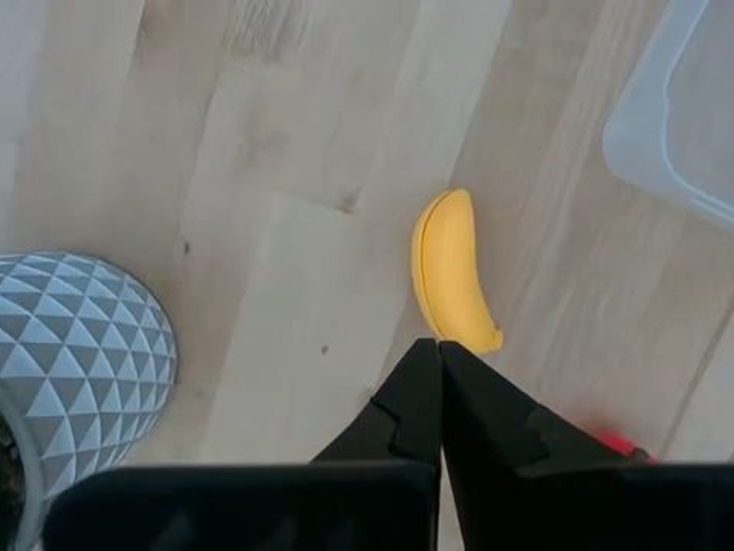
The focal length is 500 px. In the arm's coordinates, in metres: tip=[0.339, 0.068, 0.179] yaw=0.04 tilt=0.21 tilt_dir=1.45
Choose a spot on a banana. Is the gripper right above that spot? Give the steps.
Banana: pixel (453, 283)
Where the gripper would land: (406, 271)
Offset right in the picture ≈ 0.024 m
Offset up in the picture ≈ -0.005 m
Picture right, in the arm's axes = (cos(yaw), sin(yaw)) = (cos(0.04), sin(0.04)) = (0.999, 0.040)
Picture up, in the arm's axes = (-sin(yaw), cos(yaw)) = (-0.040, 0.999)
Move = offset right * picture right + offset up * picture up = 0.024 * (0.999, 0.040) + (-0.005) * (-0.040, 0.999) = (0.024, -0.004) m
Target = tip + move = (0.339, 0.068) + (0.024, -0.004) = (0.363, 0.064) m
Length of the move = sqrt(0.024^2 + (-0.004)^2) = 0.024 m
Lined up (within 0.02 m)? 0.024 >= 0.02, so no
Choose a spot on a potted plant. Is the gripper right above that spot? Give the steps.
Potted plant: pixel (11, 384)
Where the gripper would land: (406, 271)
Offset right in the picture ≈ -0.145 m
Offset up in the picture ≈ -0.026 m
Picture right, in the arm's axes = (cos(yaw), sin(yaw)) = (cos(0.04), sin(0.04)) = (0.999, 0.040)
Picture up, in the arm's axes = (-sin(yaw), cos(yaw)) = (-0.040, 0.999)
Move = offset right * picture right + offset up * picture up = -0.145 * (0.999, 0.040) + (-0.026) * (-0.040, 0.999) = (-0.144, -0.032) m
Target = tip + move = (0.339, 0.068) + (-0.144, -0.032) = (0.195, 0.036) m
Length of the move = sqrt((-0.144)^2 + (-0.032)^2) = 0.148 m
Lined up (within 0.02 m)? 0.148 >= 0.02, so no
